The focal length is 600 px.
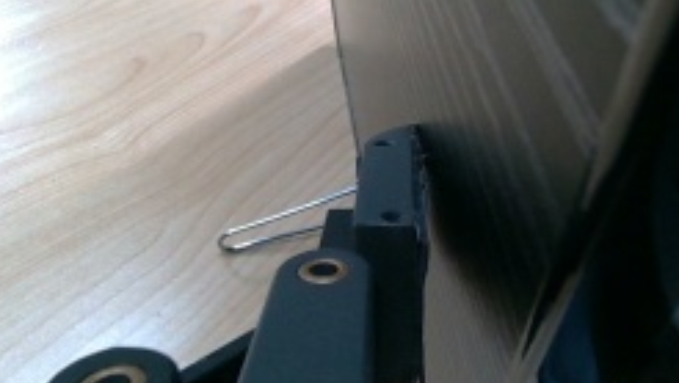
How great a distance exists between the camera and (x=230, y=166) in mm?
312

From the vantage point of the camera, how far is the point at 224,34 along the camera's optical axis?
0.373 m

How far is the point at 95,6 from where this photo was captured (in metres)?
0.363

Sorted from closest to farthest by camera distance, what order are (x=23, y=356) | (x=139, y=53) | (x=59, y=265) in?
(x=23, y=356), (x=59, y=265), (x=139, y=53)

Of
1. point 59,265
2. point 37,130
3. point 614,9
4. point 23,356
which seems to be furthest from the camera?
point 37,130

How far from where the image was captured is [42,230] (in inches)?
10.65

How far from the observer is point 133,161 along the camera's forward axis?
0.302 m

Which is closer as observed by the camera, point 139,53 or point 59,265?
point 59,265

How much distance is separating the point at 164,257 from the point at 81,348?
0.049 meters

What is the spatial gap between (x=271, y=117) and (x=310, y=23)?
0.311ft

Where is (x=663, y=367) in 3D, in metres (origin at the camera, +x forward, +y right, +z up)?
(0.066, 0.037, -0.020)

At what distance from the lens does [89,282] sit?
10.24 inches

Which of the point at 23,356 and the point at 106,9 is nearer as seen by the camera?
the point at 23,356

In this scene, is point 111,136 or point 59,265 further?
point 111,136

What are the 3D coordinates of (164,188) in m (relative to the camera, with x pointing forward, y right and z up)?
(0.295, -0.082, 0.002)

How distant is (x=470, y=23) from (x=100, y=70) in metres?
0.297

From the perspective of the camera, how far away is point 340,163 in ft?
1.076

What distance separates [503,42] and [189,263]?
229 millimetres

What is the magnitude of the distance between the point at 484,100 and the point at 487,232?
1.8 cm

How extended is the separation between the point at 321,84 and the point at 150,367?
1.016 ft

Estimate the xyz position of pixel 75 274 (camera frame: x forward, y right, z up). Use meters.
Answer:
(0.261, -0.107, -0.034)

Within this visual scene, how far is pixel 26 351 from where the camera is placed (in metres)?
0.239

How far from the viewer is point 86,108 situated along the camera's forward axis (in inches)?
12.44
